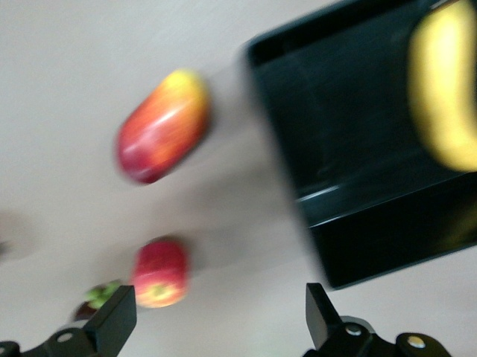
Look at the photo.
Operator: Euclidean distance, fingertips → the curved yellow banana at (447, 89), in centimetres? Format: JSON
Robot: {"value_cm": 27.5}
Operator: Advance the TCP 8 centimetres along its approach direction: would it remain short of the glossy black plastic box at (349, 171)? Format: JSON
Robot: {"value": true}
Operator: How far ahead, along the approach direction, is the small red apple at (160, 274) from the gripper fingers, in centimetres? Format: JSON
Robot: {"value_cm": 13.5}
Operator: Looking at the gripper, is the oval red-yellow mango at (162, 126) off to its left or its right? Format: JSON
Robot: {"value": "left"}
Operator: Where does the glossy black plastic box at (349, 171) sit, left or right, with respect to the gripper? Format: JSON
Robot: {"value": "right"}
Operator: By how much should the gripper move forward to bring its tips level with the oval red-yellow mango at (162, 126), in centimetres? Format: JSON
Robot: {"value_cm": 10.1}
